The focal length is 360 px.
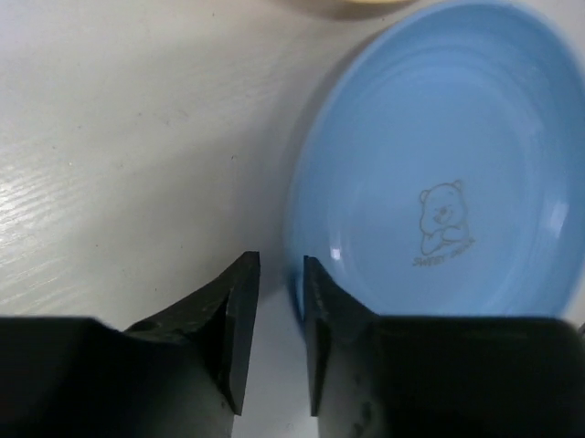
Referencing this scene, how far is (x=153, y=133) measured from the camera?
0.417 ft

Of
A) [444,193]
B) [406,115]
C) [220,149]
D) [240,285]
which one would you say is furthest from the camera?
[444,193]

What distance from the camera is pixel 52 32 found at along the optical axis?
0.110m

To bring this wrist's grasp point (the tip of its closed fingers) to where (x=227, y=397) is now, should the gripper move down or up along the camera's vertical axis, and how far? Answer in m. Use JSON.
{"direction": "down", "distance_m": 0.031}

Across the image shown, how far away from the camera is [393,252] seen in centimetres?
17.9

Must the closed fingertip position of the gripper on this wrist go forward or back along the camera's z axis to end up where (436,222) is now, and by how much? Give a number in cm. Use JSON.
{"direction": "forward", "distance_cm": 4.1}

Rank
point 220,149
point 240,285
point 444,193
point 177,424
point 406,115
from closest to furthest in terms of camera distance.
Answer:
point 177,424
point 240,285
point 220,149
point 406,115
point 444,193

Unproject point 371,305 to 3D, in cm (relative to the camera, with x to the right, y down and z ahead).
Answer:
(3.9, 4.1, 17.6)

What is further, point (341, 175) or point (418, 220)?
point (418, 220)

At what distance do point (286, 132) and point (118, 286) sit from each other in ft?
0.289

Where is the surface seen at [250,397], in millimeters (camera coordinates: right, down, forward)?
(-19, 79, 161)

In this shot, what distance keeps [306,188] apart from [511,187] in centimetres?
13.5

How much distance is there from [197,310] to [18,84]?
9.0 cm

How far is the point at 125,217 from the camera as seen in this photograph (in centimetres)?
12.7

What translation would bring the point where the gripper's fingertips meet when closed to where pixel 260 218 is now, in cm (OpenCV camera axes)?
(-0.8, -1.8, 0.1)

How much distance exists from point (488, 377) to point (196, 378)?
52 mm

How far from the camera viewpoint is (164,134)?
0.129 metres

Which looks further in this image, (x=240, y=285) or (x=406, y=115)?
(x=406, y=115)

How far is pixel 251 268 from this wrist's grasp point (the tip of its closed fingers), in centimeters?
2.0

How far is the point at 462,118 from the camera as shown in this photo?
182 millimetres

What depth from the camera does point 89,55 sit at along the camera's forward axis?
115 millimetres

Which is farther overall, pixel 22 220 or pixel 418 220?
pixel 418 220

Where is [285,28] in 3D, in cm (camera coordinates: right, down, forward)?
(-0.3, -7.8, 14.4)

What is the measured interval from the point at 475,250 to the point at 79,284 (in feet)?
0.654

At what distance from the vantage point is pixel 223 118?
137 mm

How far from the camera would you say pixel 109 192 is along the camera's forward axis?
0.123 m

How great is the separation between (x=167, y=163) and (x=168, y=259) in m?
0.036
